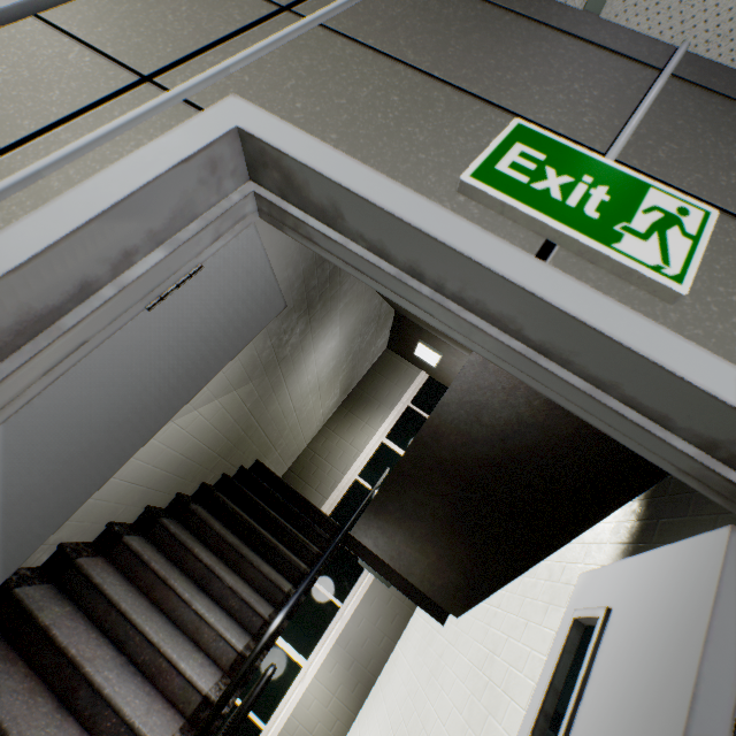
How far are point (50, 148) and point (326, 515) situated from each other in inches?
174

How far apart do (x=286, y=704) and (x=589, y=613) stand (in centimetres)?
593

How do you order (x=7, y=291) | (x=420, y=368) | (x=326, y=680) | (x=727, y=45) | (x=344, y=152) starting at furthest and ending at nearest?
(x=420, y=368) > (x=326, y=680) > (x=727, y=45) > (x=344, y=152) > (x=7, y=291)

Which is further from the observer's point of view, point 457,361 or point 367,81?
point 457,361

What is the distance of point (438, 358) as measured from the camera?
22.0 feet

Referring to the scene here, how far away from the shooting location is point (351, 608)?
18.6 ft

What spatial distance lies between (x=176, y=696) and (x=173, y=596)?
0.61 m

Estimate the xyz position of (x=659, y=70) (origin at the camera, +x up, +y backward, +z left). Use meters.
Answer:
(0.86, -1.07, -0.85)

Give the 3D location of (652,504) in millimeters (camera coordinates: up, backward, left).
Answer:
(-893, -2410, -1864)

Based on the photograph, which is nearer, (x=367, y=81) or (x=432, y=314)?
(x=432, y=314)

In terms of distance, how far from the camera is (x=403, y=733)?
11.8 ft

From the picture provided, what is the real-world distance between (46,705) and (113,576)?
747 mm

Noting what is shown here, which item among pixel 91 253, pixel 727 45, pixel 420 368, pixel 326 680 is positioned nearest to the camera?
pixel 91 253

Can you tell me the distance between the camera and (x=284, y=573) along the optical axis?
11.5ft

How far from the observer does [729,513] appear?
187 centimetres

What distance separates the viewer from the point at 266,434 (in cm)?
455

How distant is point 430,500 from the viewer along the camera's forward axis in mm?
3568

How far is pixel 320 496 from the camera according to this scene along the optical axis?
6.36 meters

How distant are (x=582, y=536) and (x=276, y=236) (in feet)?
10.6

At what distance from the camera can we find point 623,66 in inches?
42.1

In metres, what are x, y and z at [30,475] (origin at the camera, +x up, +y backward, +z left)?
(-0.25, -0.85, 0.78)

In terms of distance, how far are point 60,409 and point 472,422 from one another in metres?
2.68

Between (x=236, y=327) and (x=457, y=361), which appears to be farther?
(x=457, y=361)
